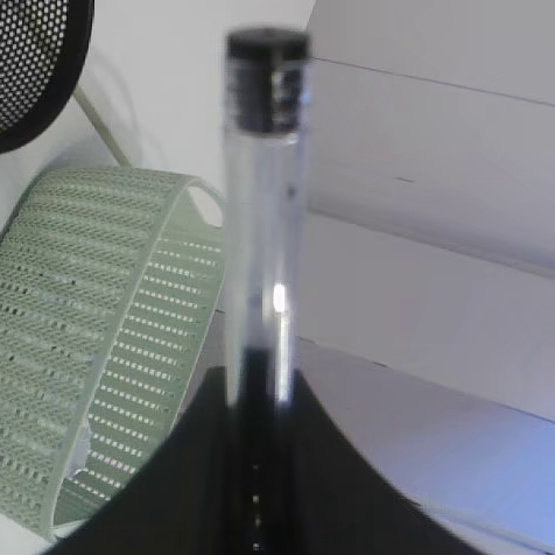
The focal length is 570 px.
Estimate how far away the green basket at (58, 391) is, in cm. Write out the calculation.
Actual span ≈ 18.7 cm
Edges: (0, 511), (161, 173)
Span in pixels = sqrt((161 - 0)^2 + (511 - 173)^2) = 374 px
Distance from the camera = focal length * actual span / span in pixels = 570 * 18.7 / 374 = 28.5 cm
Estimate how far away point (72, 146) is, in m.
0.364
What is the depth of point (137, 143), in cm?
44.2
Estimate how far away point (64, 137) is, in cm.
35.2
